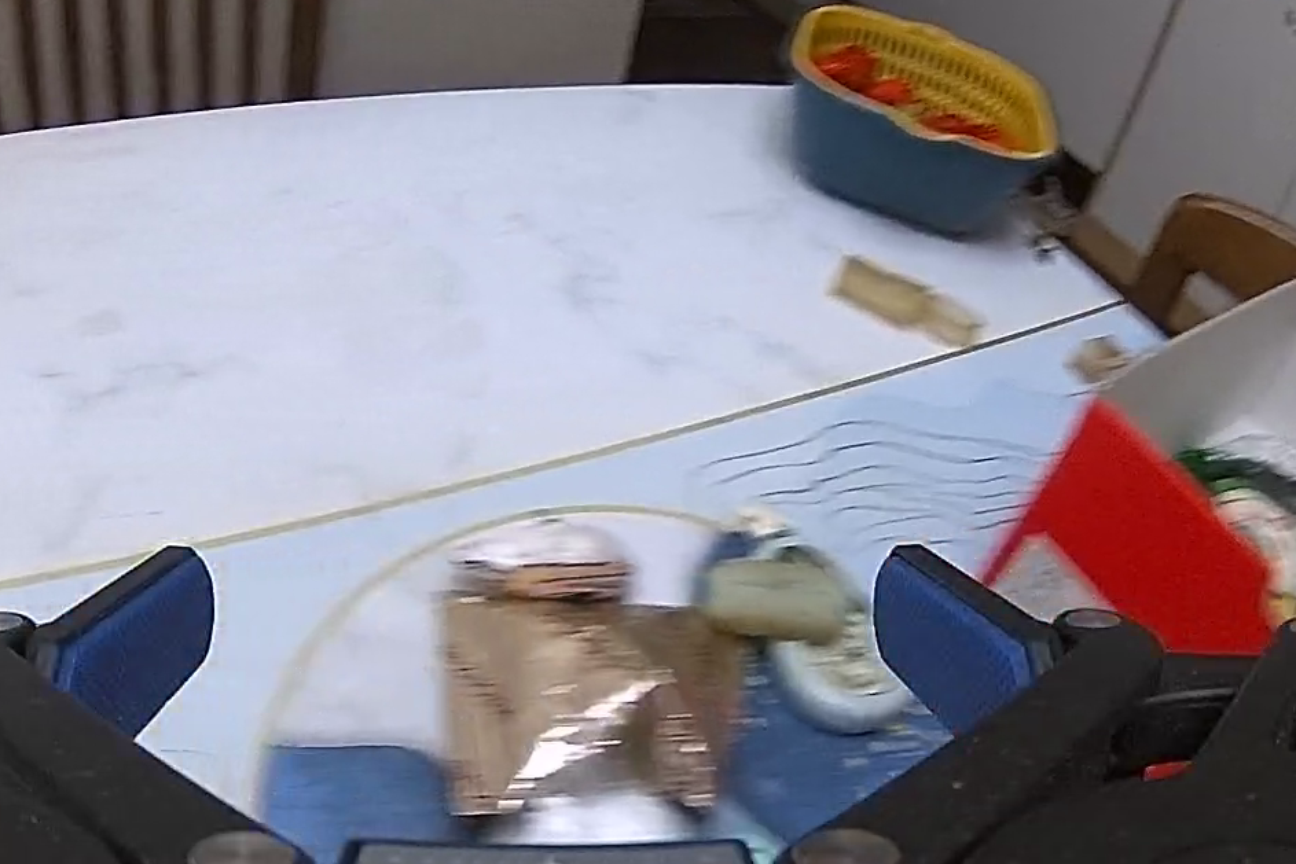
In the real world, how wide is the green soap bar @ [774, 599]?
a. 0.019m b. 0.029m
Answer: b
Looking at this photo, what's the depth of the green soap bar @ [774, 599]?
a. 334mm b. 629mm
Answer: a
